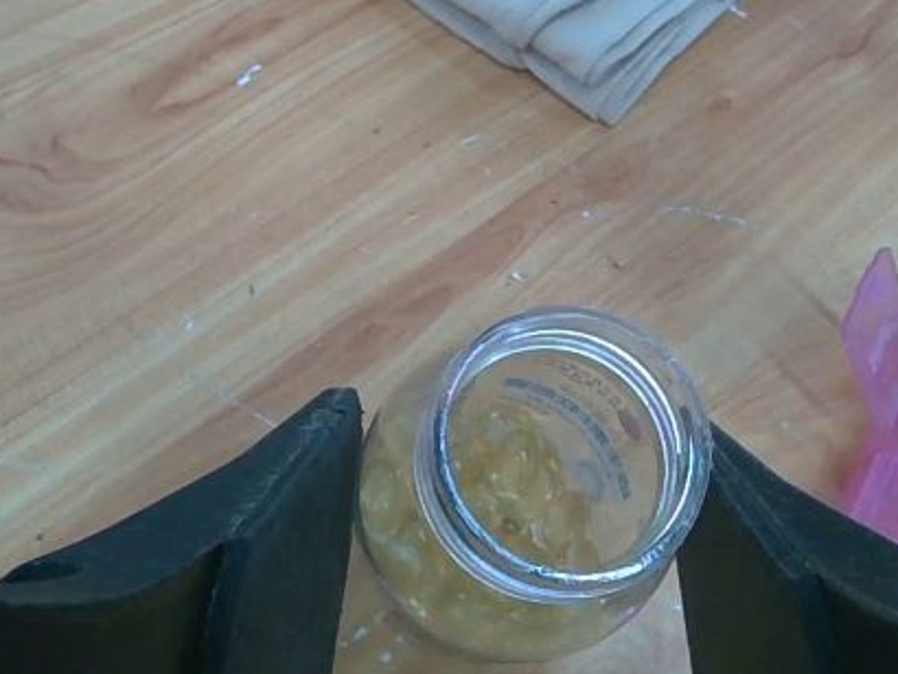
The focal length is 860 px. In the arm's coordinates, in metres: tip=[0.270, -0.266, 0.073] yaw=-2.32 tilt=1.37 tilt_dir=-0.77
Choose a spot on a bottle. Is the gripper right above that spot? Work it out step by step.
Bottle: pixel (537, 467)
Where the gripper would land: (519, 422)
Offset right in the image ≈ -0.001 m
Offset up in the image ≈ -0.019 m
Image right, in the arm's axes = (cos(yaw), sin(yaw)) = (cos(-2.32), sin(-2.32)) = (-0.681, -0.732)
Image up, in the arm's axes = (-sin(yaw), cos(yaw)) = (0.732, -0.681)
Move = offset right * image right + offset up * image up = -0.001 * (-0.681, -0.732) + (-0.019) * (0.732, -0.681) = (-0.013, 0.014) m
Target = tip + move = (0.270, -0.266) + (-0.013, 0.014) = (0.257, -0.252) m
Length of the move = sqrt((-0.013)^2 + 0.014^2) = 0.019 m
Lined up (within 0.02 m)? 0.019 < 0.02, so yes
